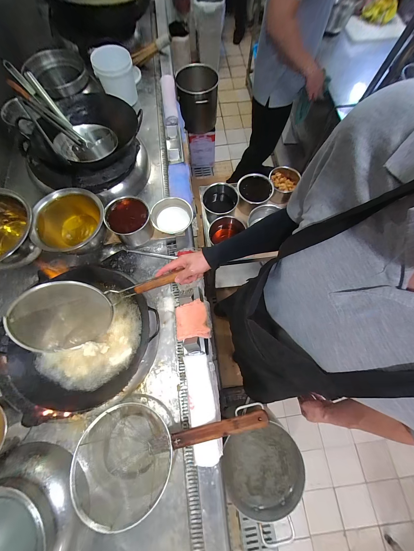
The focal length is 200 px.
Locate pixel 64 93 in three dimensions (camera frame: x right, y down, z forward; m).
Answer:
(-0.759, -0.973, 1.061)

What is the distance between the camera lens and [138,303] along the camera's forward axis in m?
0.706

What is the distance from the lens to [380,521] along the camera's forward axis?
1132 mm

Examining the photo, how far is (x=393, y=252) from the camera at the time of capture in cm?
19.3

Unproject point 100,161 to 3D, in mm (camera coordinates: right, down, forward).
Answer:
(-449, -478, 835)

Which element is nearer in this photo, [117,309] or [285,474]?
[117,309]

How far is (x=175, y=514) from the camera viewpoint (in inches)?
25.75

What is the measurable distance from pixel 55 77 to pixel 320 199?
5.454ft

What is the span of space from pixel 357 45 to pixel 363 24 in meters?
0.078

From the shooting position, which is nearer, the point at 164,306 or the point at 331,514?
the point at 164,306

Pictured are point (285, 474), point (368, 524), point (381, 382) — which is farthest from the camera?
point (368, 524)

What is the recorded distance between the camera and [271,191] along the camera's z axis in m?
0.841

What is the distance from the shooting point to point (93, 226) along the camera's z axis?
0.841m

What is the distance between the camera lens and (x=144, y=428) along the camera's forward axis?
0.700 meters

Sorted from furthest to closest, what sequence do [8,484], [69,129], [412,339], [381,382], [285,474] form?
[69,129]
[285,474]
[8,484]
[381,382]
[412,339]

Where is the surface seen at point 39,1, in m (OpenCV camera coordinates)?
(-1.197, -1.958, 1.422)

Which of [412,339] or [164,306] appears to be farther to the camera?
[164,306]

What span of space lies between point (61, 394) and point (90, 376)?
0.085 m

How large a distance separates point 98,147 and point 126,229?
40.5 centimetres

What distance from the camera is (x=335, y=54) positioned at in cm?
108.8

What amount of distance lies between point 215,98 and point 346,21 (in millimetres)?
764

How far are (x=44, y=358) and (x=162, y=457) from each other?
51.8 centimetres

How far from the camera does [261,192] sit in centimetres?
85.9
